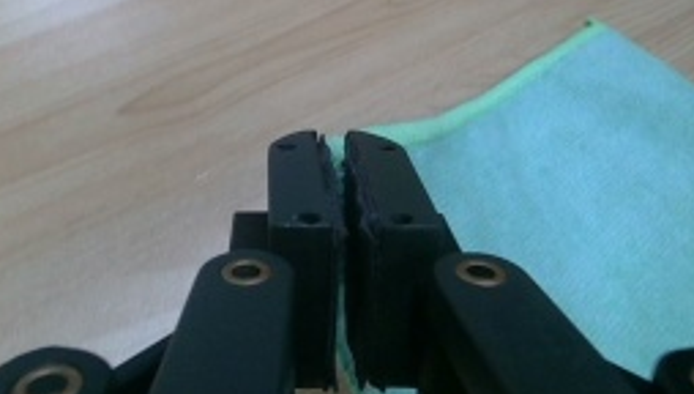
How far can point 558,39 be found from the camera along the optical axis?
10.60 inches

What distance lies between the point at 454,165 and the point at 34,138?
14.6 cm

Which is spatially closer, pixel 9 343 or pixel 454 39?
pixel 9 343

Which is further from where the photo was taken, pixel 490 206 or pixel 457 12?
pixel 457 12

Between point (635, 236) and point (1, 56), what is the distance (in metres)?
0.236

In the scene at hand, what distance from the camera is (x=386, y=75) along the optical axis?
0.235 meters

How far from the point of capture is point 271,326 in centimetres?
6.6

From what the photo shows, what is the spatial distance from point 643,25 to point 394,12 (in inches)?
4.81

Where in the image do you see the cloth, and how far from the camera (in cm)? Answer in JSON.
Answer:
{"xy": [643, 220], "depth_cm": 22.8}

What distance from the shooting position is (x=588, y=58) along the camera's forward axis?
0.267 metres

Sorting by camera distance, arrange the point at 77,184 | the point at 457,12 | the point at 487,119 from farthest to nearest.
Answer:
the point at 457,12 > the point at 487,119 > the point at 77,184

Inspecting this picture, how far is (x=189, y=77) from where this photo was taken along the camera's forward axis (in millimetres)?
212

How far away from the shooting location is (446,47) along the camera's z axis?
0.822 feet

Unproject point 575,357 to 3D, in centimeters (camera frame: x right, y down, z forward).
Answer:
(2.3, 1.6, 6.3)

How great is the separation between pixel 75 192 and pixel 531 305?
0.501 feet

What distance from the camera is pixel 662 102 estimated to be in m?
0.263

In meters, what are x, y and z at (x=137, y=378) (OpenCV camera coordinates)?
(-0.025, 0.022, 0.068)

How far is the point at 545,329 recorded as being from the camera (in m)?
0.068
